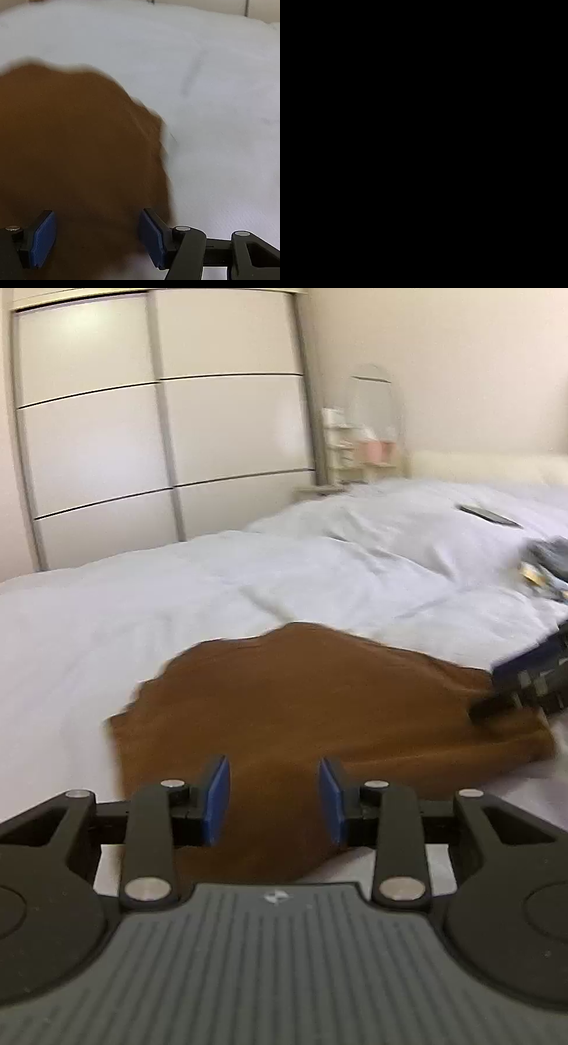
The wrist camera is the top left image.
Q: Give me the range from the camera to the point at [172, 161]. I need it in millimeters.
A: approx. 267 millimeters
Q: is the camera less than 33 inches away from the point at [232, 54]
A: yes
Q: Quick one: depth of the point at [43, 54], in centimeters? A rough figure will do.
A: approx. 55 centimeters
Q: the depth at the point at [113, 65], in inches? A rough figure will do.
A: approx. 20 inches
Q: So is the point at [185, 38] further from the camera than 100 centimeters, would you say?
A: no
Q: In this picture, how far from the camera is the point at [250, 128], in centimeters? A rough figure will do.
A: approx. 35 centimeters
